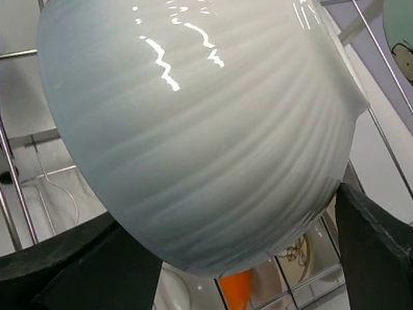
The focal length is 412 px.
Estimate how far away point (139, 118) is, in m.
0.089
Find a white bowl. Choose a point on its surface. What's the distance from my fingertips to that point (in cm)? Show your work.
Where the fingertips would meet: at (251, 192), depth ≈ 14.9 cm
White bowl: at (195, 91), depth ≈ 9.1 cm
Forward = object depth − fingertip depth = 9.1 − 14.9 = -5.8 cm
Right of the fingertips ≈ -1.0 cm
Down from the fingertips ≈ -2.9 cm
Total distance = √(forward² + right² + down²) = √((-5.8)² + (-1.0)² + (-2.9)²) = 6.6 cm
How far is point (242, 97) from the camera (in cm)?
9.6
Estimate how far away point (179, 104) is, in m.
0.090
